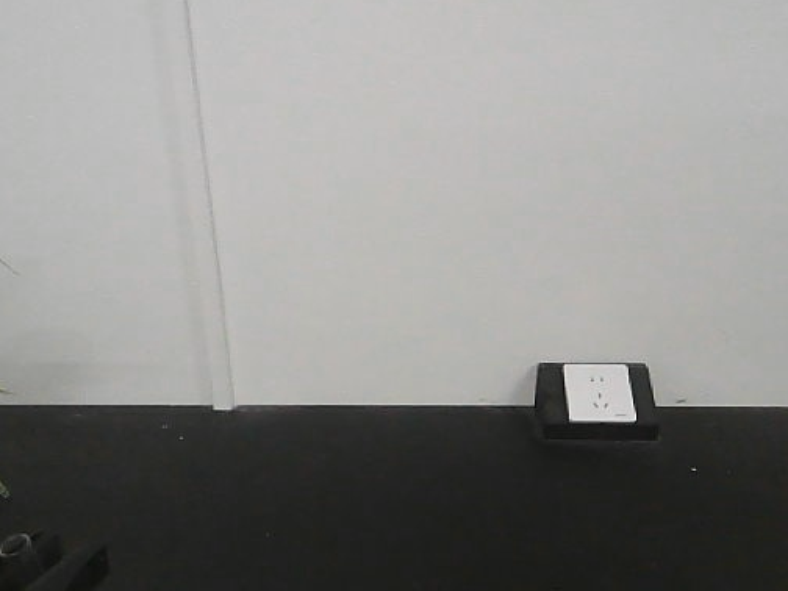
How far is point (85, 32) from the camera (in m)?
0.882
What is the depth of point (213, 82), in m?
0.904
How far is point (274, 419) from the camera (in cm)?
105.3
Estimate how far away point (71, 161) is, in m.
0.949
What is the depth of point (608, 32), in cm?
88.1
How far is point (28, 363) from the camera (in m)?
1.067
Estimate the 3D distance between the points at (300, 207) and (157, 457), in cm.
36.4
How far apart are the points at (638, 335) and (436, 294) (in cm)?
27.7
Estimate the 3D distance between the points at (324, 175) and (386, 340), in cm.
23.3
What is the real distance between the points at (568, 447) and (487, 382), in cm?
15.0
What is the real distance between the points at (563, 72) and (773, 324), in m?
0.442
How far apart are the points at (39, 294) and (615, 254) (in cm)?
75.8
